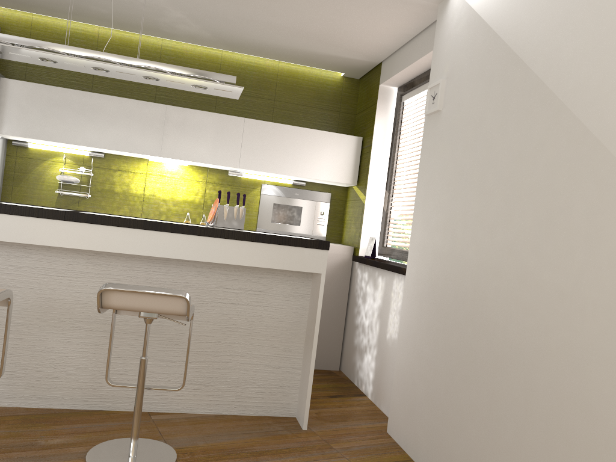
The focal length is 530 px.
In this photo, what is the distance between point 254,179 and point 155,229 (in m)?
2.02

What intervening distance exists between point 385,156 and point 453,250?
195 centimetres

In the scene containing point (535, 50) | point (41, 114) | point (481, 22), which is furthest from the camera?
point (41, 114)

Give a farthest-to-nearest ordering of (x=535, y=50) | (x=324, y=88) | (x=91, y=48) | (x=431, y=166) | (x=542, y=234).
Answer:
(x=324, y=88) > (x=91, y=48) > (x=431, y=166) > (x=535, y=50) > (x=542, y=234)

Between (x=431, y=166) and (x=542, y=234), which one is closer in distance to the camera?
(x=542, y=234)

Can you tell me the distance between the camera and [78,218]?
2.85 meters

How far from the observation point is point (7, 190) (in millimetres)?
4415

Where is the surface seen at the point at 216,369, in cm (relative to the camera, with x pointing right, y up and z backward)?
(-56, -85, -325)

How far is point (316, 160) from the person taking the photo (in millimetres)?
4666

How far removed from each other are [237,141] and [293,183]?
705 millimetres

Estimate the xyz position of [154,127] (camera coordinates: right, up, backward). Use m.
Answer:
(-1.25, 0.85, -4.35)

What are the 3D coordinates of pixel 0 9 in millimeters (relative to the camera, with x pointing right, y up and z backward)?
(-2511, 1808, -4362)

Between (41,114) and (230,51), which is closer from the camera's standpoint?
(41,114)

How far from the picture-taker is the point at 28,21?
4.41 meters

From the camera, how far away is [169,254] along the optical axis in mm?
2969

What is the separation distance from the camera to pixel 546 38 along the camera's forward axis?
222cm

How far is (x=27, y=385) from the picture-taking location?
9.88 ft

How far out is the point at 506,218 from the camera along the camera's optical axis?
2348mm

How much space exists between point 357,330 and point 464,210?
6.34 feet

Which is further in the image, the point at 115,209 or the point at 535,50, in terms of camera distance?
the point at 115,209

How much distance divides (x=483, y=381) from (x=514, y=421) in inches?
10.3

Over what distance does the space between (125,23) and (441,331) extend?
3.45 metres

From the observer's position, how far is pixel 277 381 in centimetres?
334
